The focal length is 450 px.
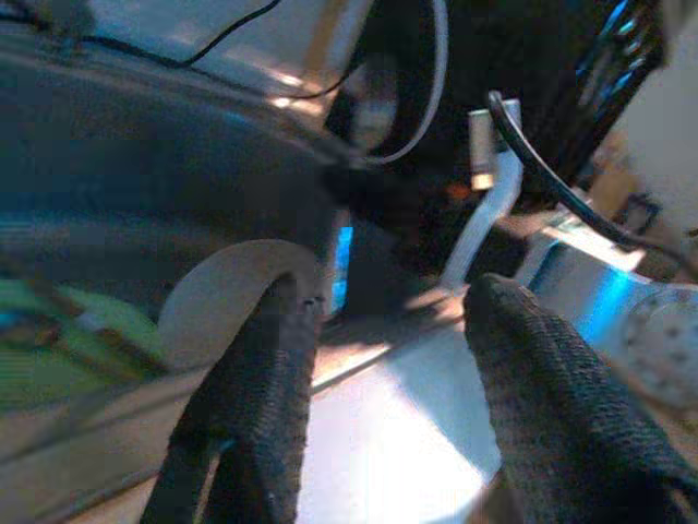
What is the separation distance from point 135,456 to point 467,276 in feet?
0.561

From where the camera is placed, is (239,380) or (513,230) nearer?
(239,380)

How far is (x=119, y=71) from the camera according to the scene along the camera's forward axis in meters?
0.430

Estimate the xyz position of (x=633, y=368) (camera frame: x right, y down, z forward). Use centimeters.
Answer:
(15.5, 5.7, 24.1)

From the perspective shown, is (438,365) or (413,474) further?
(438,365)

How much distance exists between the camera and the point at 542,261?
243mm

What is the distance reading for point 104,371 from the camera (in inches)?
14.22

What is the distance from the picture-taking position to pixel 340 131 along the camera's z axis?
606 mm

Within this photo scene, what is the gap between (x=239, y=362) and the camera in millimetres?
68

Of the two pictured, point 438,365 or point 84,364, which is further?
point 84,364

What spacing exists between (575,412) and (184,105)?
51.6cm

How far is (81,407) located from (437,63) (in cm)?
48.6

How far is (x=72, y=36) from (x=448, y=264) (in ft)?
1.366

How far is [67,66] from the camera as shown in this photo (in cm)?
39.5

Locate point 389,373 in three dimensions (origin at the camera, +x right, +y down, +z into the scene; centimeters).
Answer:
(1.9, 5.6, 22.5)

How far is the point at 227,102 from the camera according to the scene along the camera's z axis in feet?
1.703

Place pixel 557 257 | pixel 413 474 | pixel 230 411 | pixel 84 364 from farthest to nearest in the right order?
pixel 84 364 → pixel 557 257 → pixel 413 474 → pixel 230 411

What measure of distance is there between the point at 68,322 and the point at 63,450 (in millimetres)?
301

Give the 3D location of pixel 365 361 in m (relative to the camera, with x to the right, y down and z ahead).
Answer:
(0.006, 0.049, 0.224)

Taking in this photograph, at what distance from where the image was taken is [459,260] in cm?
23.4

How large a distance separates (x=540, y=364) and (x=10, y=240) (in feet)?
1.632

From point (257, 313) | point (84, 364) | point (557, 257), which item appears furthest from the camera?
point (84, 364)

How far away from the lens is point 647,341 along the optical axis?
0.234 m
